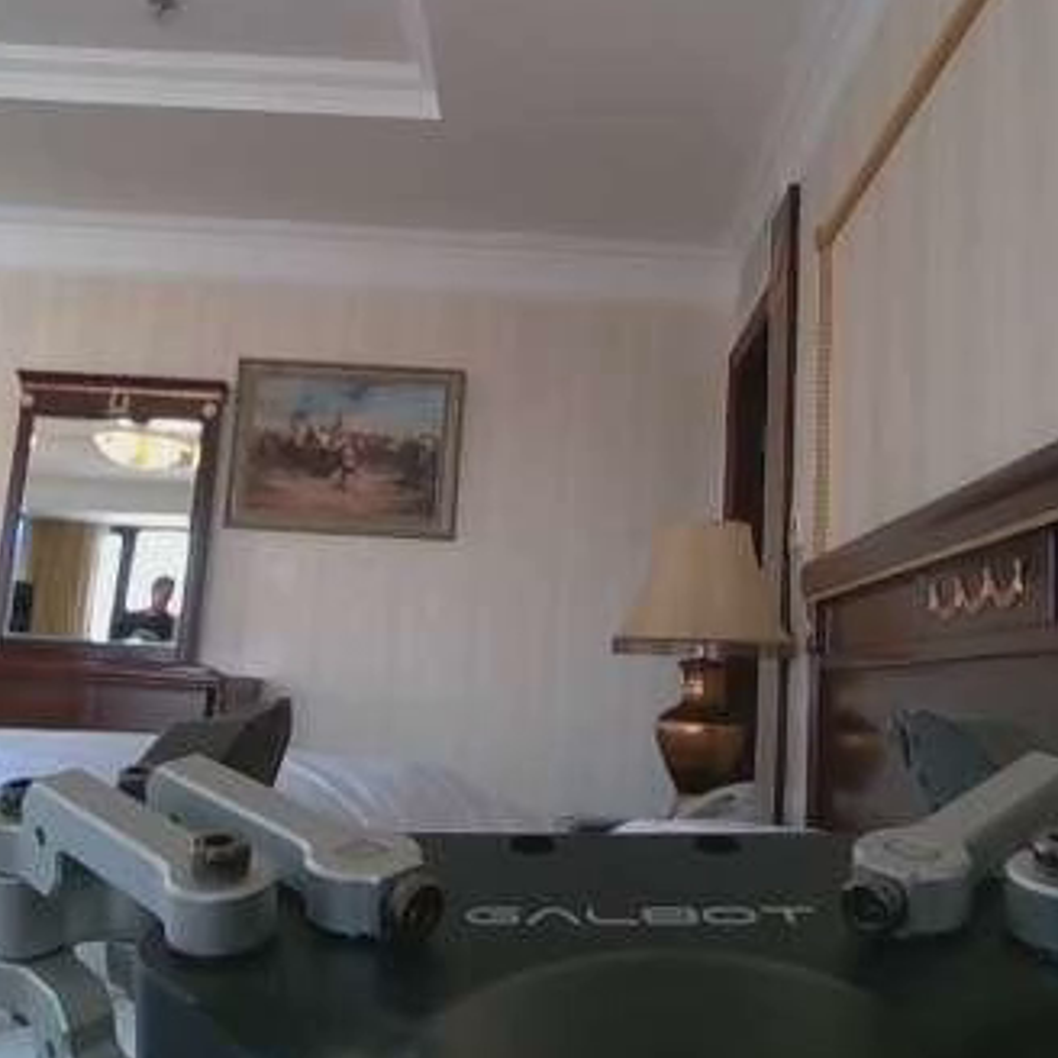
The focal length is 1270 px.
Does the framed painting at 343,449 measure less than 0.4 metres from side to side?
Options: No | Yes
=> No
